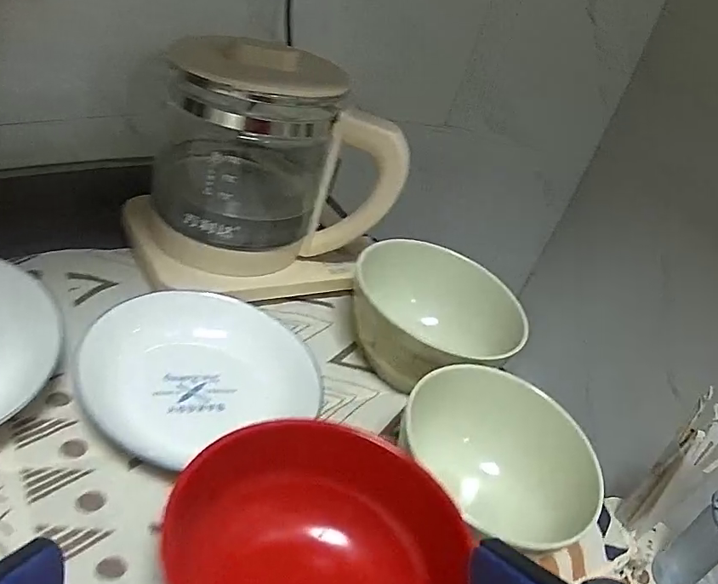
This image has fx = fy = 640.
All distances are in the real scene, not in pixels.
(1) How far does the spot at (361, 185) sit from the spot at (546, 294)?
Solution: about 21.9 inches
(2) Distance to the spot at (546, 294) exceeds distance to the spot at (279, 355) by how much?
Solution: about 29.3 inches
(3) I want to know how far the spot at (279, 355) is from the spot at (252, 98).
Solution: about 7.8 inches
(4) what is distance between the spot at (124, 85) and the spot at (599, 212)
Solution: about 34.0 inches
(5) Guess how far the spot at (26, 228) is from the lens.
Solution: about 21.1 inches
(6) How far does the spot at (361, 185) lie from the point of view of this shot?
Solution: about 33.0 inches
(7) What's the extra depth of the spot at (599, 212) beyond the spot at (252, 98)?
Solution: about 25.9 inches
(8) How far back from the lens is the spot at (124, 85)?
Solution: about 22.4 inches
